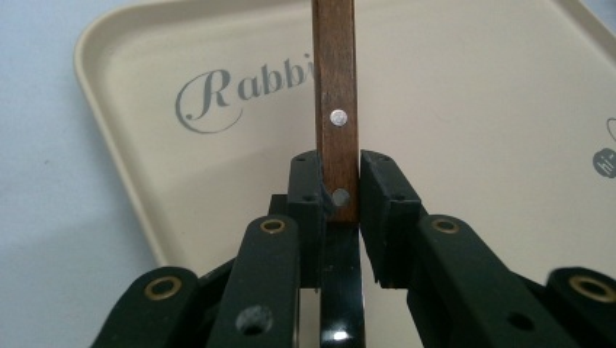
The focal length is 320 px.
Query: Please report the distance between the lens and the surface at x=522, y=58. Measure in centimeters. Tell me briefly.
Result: From the lens, the surface at x=522, y=58 is about 23.6 centimeters away.
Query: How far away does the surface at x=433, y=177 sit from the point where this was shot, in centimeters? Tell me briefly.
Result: The z-distance from the camera to the surface at x=433, y=177 is 16.4 centimeters.
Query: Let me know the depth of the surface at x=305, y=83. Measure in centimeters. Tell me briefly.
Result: In camera coordinates, the surface at x=305, y=83 has a depth of 16.4 centimeters.
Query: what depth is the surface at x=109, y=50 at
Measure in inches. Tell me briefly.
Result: From the lens, the surface at x=109, y=50 is about 5.3 inches away.
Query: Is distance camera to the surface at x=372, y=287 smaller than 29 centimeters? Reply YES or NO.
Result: YES
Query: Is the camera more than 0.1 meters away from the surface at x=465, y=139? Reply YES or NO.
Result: YES
